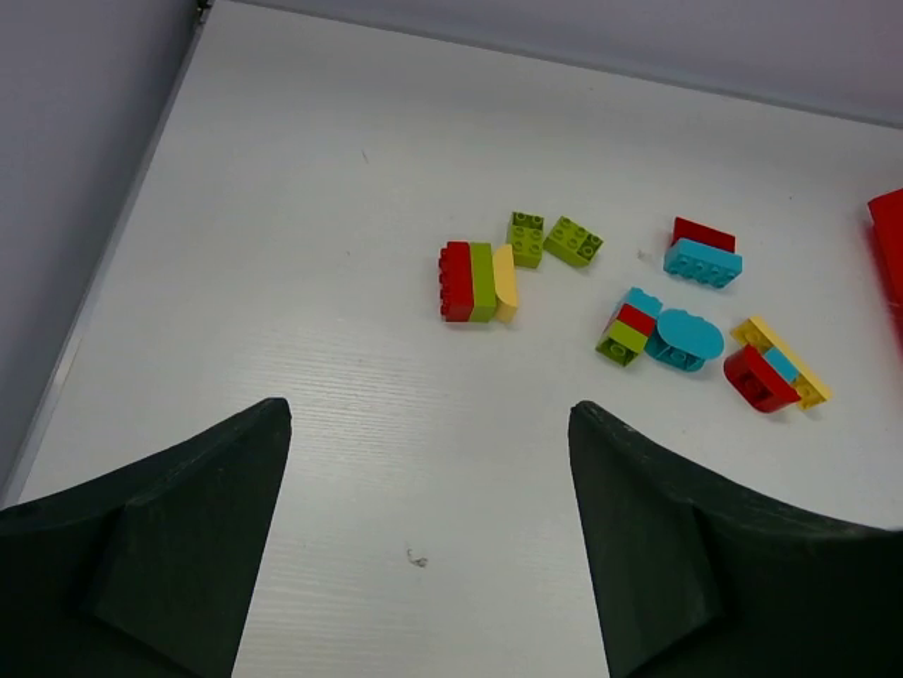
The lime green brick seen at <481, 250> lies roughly 34.7 cm from the fingertips.
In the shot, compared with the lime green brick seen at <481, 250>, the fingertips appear lower.
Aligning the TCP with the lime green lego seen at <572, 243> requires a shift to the right.
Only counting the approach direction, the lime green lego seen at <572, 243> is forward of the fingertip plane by 31.6 cm.
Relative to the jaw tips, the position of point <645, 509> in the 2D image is lower.
